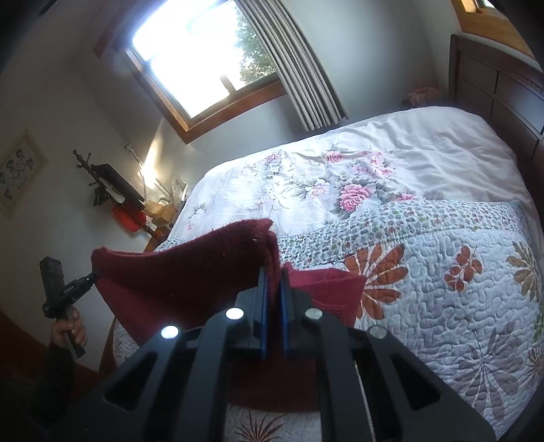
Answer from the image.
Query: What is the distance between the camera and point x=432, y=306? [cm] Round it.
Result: 25 cm
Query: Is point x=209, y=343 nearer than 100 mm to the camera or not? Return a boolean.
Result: True
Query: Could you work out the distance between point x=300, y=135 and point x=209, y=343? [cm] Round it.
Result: 190 cm
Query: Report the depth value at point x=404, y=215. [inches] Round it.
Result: 14 in
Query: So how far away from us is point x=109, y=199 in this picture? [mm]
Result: 2036 mm
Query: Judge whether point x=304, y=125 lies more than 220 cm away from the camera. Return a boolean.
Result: False
